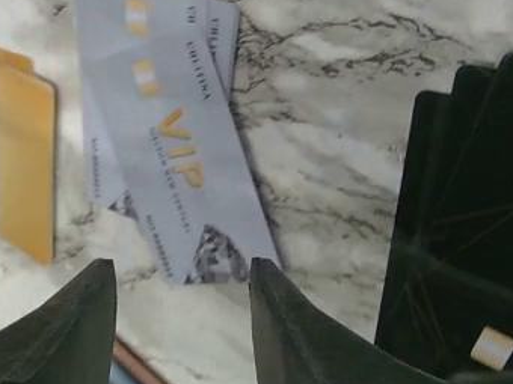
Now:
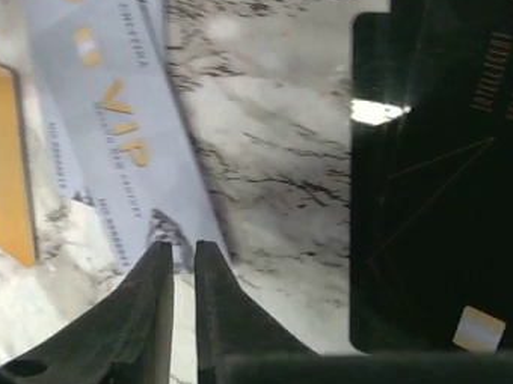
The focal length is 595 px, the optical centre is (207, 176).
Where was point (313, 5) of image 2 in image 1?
[380, 76]
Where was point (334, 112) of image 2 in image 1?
[387, 164]
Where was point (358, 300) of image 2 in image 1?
[389, 316]
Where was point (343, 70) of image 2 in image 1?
[401, 132]
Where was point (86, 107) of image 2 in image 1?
[140, 130]
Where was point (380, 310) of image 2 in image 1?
[409, 326]
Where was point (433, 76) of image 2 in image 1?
[483, 149]
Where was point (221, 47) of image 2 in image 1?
[286, 96]
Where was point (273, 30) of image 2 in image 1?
[340, 91]
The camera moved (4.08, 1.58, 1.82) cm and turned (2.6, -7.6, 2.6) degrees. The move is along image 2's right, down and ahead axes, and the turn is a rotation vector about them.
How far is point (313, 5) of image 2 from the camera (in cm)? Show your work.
Same point in image 1: (380, 76)
Lens distortion: small
Without the rotation = (380, 76) rotated by (-2.6, 7.6, -2.6) degrees = (464, 90)
Disparity in x = 464 − 313 = 151 px
Pixels from centre = 464 − 207 = 257 px
Depth = (focal length × move right − pixels from centre × move ahead) ÷ disparity = (595 × 4.08 − 257 × 1.82) ÷ 151 = (2427.6 − 467.74) ÷ 151 = 1959.86 ÷ 151 = 13.0 cm
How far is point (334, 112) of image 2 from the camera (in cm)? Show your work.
Same point in image 1: (387, 164)
Lens distortion: small
Without the rotation = (387, 164) rotated by (-2.6, 7.6, -2.6) degrees = (477, 181)
Disparity in x = 477 − 334 = 143 px
Pixels from centre = 477 − 207 = 270 px
Depth = (focal length × move right − pixels from centre × move ahead) ÷ disparity = (595 × 4.08 − 270 × 1.82) ÷ 143 = (2427.6 − 491.4) ÷ 143 = 1936.2 ÷ 143 = 13.5 cm
